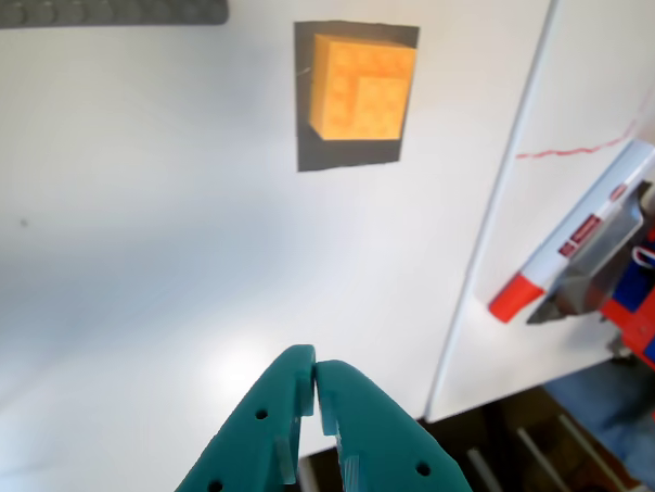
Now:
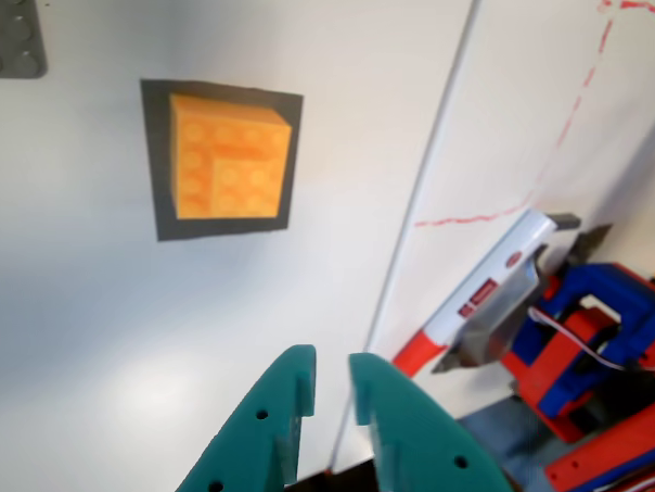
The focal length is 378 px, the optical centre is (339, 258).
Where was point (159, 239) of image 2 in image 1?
[299, 170]
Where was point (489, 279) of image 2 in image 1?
[592, 215]
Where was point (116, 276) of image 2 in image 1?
[264, 203]
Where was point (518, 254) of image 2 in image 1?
[623, 187]
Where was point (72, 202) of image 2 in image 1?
[238, 135]
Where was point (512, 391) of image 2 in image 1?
[610, 353]
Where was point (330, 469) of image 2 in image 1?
[424, 417]
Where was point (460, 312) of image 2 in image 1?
[561, 251]
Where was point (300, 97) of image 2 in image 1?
[417, 28]
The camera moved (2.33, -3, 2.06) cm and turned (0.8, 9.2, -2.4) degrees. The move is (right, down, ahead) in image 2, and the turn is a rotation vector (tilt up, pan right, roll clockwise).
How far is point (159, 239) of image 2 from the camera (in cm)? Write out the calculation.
Same point in image 1: (299, 170)
Lens distortion: small
Corrected for the turn = (299, 170) rotated by (-0.8, -9.2, 2.4) degrees = (240, 170)
Disparity in x = 240 - 159 = 81 px
Pixels from centre = 240 - 339 = -99 px
Depth = (focal length * move right - pixels from centre * move ahead) / disparity = (378 * 2.33 - (-99) * 2.06) / 81 = (880.74 - (-203.94)) / 81 = 1084.68 / 81 = 13.4 cm
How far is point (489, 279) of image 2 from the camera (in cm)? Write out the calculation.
Same point in image 1: (592, 215)
Lens distortion: small
Corrected for the turn = (592, 215) rotated by (-0.8, -9.2, 2.4) degrees = (513, 232)
Disparity in y = 232 - 279 = -47 px
Pixels from centre = 232 - 258 = -26 px
Depth = (focal length * move down - pixels from centre * move ahead) / disparity = (378 * (-3) - (-26) * 2.06) / (-47) = (-1134 - (-53.56)) / (-47) = -1080.44 / (-47) = 23.0 cm
